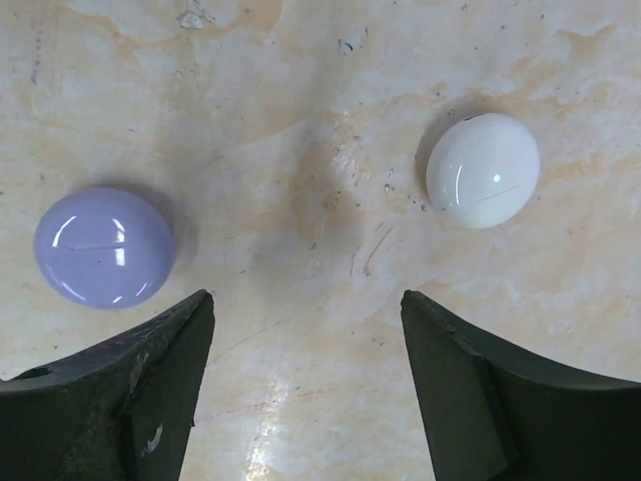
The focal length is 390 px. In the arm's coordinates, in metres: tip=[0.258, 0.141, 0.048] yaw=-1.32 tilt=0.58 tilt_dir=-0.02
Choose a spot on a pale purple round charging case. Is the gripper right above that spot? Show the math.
Pale purple round charging case: at (103, 243)
Where the gripper would land: (298, 263)
Gap right in the picture: about -0.073 m
Gap up in the picture: about 0.021 m
Picture right, in the arm's axes = (cos(yaw), sin(yaw)) = (cos(-1.32), sin(-1.32)) = (0.248, -0.969)
Picture up, in the arm's axes = (-sin(yaw), cos(yaw)) = (0.969, 0.248)
Move = gap right * picture right + gap up * picture up = -0.073 * (0.248, -0.969) + 0.021 * (0.969, 0.248) = (0.002, 0.076) m
Target = tip + move = (0.258, 0.141) + (0.002, 0.076) = (0.260, 0.217) m
Length of the move = sqrt(0.002^2 + 0.076^2) = 0.076 m
Lined up (within 0.02 m)? 0.076 >= 0.02, so no
